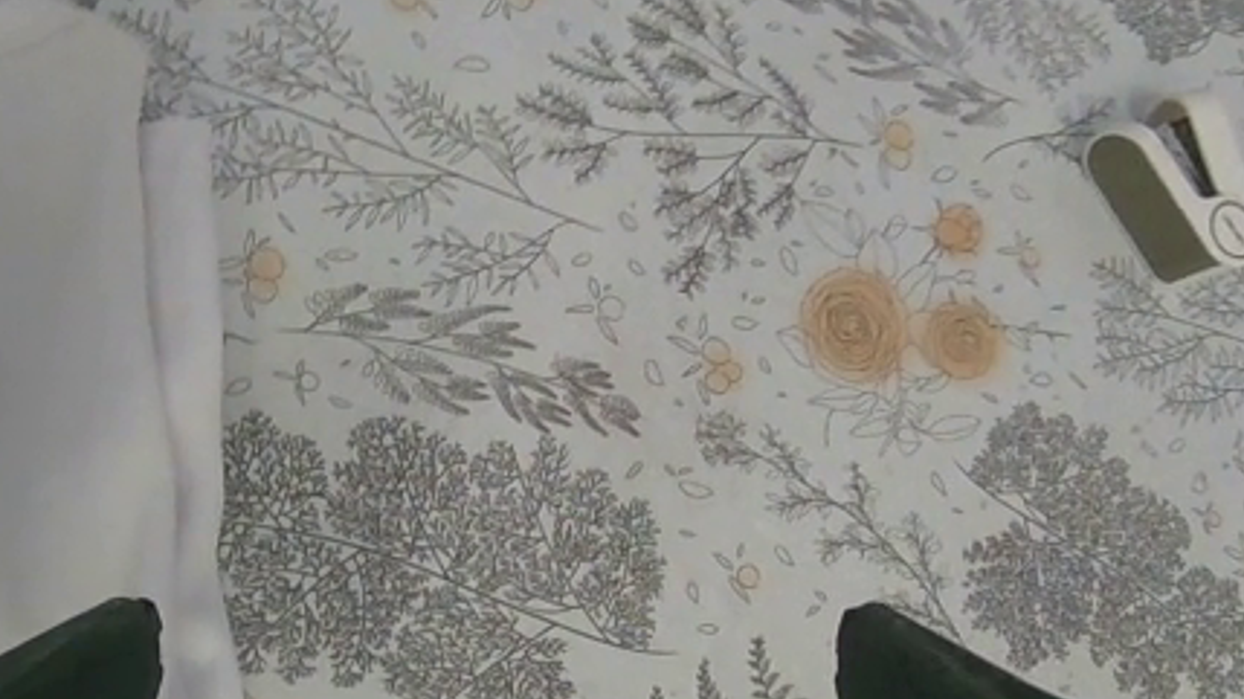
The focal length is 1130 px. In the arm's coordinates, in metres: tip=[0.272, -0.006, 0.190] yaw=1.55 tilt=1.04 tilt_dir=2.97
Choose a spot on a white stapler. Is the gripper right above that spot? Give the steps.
White stapler: pixel (1172, 181)
Going straight down, the gripper lands at: (352, 631)
Gap right in the picture ≈ 0.271 m
Gap up in the picture ≈ 0.152 m
Picture right, in the arm's axes = (cos(yaw), sin(yaw)) = (cos(1.55), sin(1.55)) = (0.021, 1.000)
Picture up, in the arm's axes = (-sin(yaw), cos(yaw)) = (-1.000, 0.021)
Move = gap right · picture right + gap up · picture up = 0.271 · (0.021, 1.000) + 0.152 · (-1.000, 0.021) = (-0.146, 0.274) m
New position = tip + move = (0.272, -0.006) + (-0.146, 0.274) = (0.126, 0.268) m
Distance to move = √((-0.146)² + 0.274²) = 0.310 m
Lined up (within 0.02 m)? 0.310 ≥ 0.02, so no
